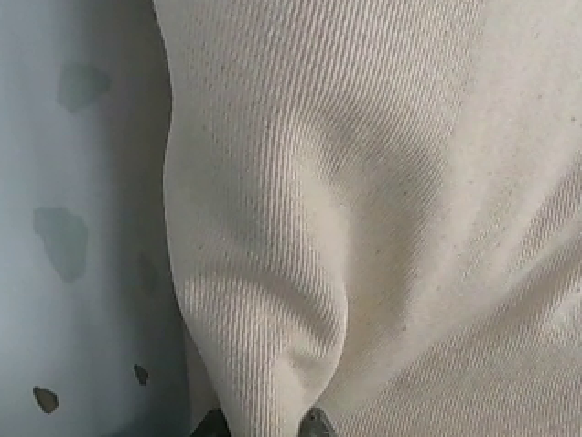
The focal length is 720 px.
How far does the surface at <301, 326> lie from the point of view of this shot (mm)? 121
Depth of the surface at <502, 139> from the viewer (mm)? 149
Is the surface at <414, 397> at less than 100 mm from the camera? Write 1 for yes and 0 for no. 0
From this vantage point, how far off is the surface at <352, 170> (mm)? 127
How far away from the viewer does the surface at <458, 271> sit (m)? 0.146
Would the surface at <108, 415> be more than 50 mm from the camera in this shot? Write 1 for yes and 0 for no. 1
